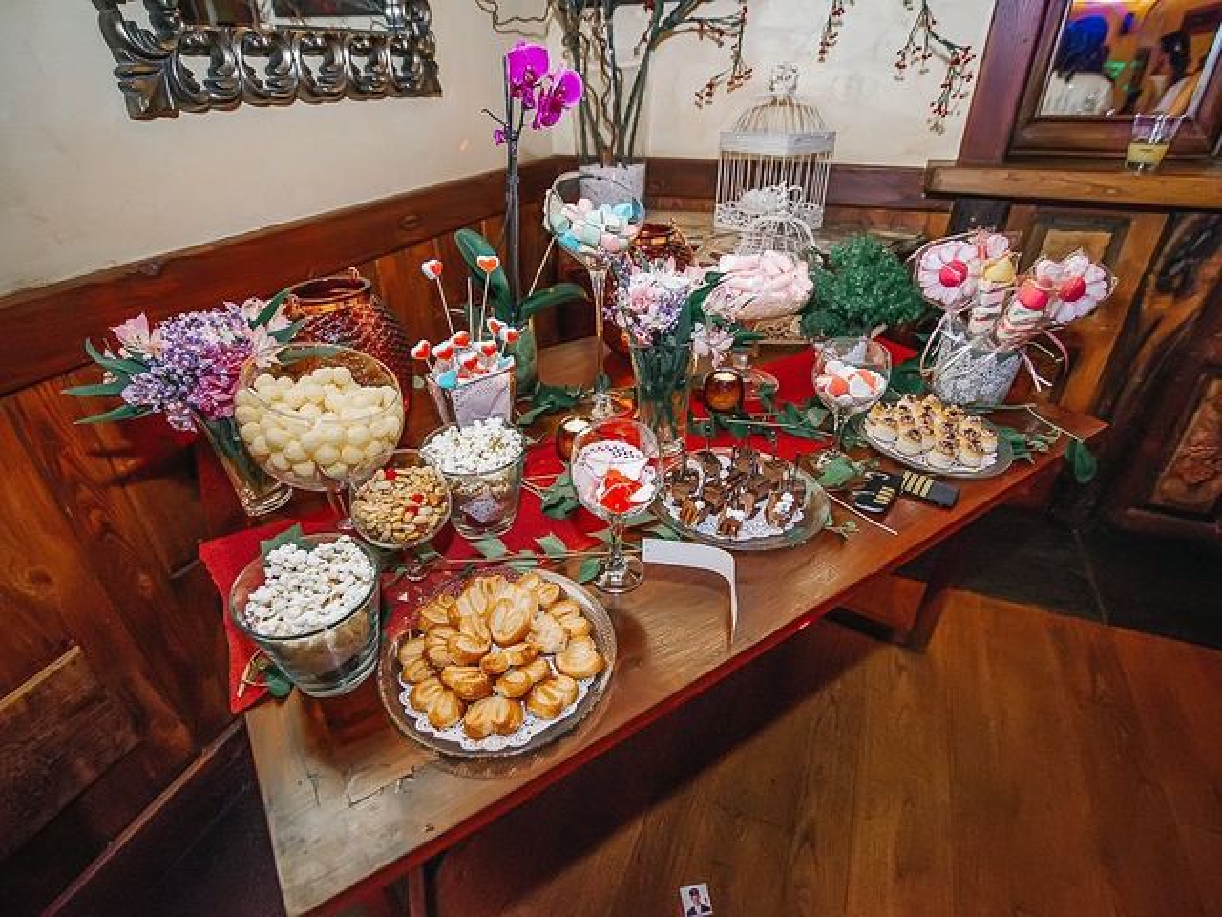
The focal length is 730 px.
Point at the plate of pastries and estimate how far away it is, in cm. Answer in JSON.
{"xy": [499, 663], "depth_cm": 84.0}
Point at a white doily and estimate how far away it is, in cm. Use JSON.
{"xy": [495, 738], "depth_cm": 80.0}
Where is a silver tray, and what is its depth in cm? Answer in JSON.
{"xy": [547, 732], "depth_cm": 80.7}
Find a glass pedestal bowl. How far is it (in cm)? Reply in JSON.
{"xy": [319, 415], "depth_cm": 98.3}
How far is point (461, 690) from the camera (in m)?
0.821
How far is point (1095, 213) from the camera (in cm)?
176.2
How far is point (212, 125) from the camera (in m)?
1.254
